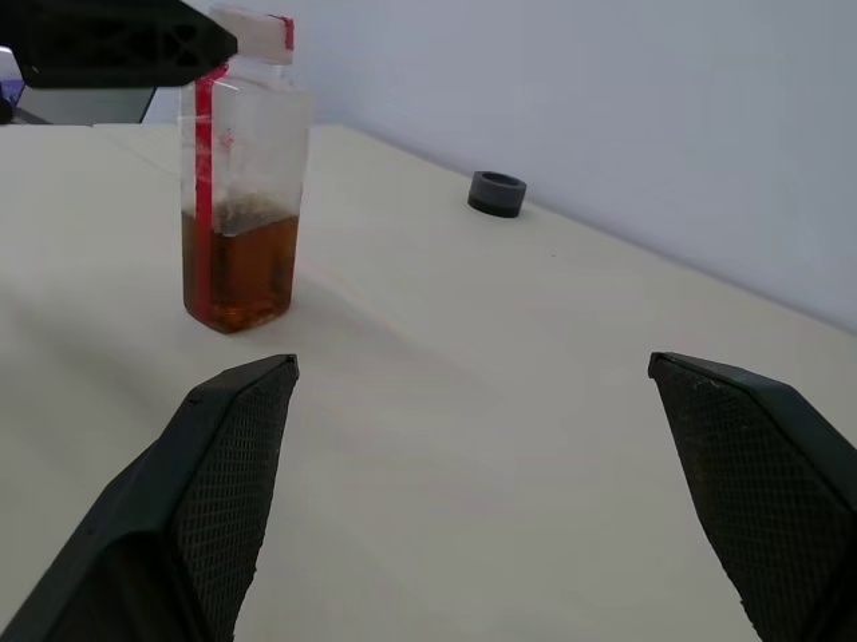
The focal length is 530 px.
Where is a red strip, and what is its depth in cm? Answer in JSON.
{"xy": [204, 133], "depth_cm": 24.0}
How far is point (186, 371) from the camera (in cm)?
24.9
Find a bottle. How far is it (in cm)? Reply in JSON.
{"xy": [245, 114], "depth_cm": 24.1}
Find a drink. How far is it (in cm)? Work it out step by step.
Location: (245, 293)
Opposite edges: (184, 272), (292, 272)
Apparent size = 292 − 184 = 108 px
Actual size ≈ 5.9 cm
Distance = focal length × actual size / apparent size = 530 × 5.9 / 108 = 29.0 cm
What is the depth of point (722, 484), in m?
0.078
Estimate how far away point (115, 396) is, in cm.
22.3
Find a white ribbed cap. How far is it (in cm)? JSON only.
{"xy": [265, 36], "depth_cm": 23.0}
